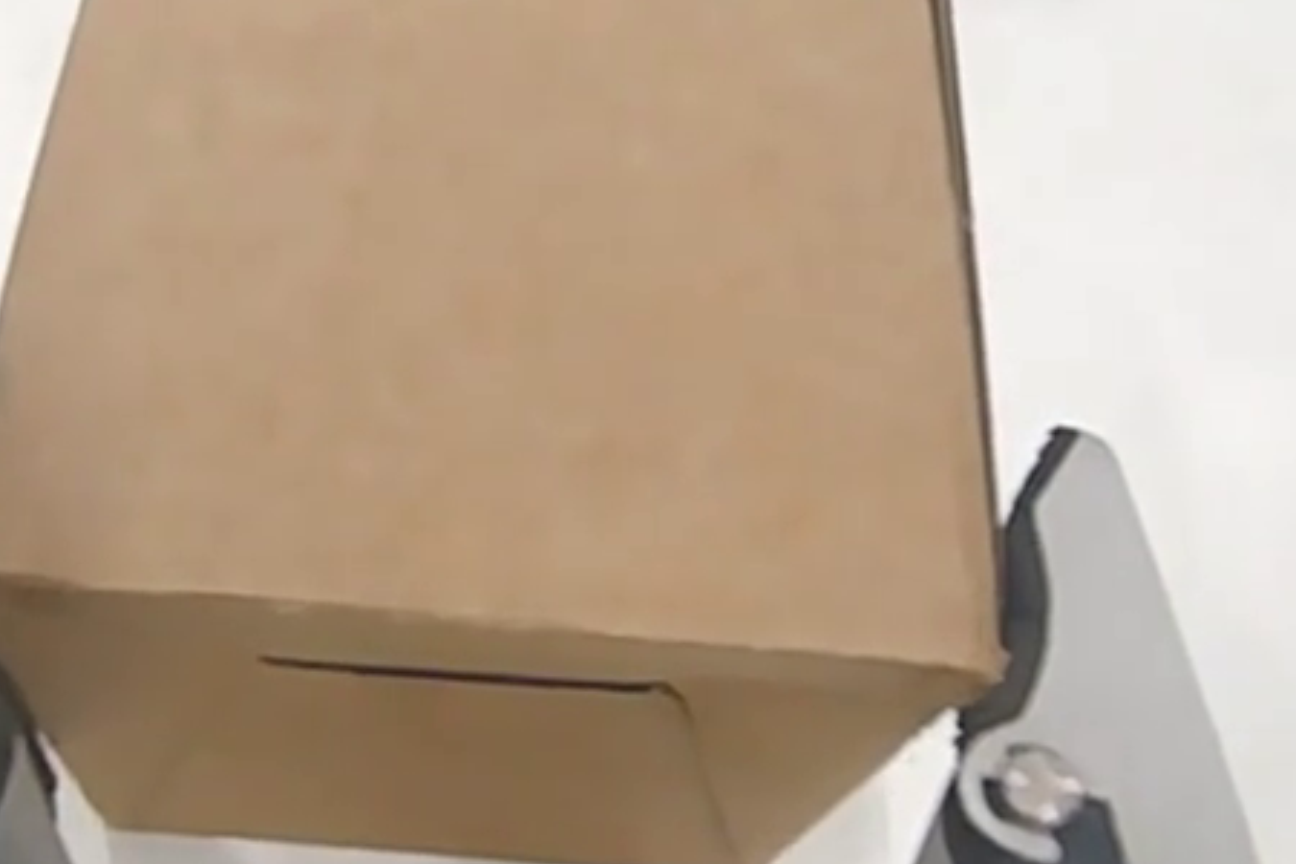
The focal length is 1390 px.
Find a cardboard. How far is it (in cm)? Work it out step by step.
Pixel: (488, 442)
Endpoints: (8, 276), (981, 357)
Apparent size = sqrt((981 - 8)**2 + (357 - 276)**2) = 976 px
True size ~ 7.6 cm
Depth = focal length * true size / apparent size = 1390 * 7.6 / 976 = 10.8 cm
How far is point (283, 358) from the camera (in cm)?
10.4
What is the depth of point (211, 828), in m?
0.151
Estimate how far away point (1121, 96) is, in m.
0.241
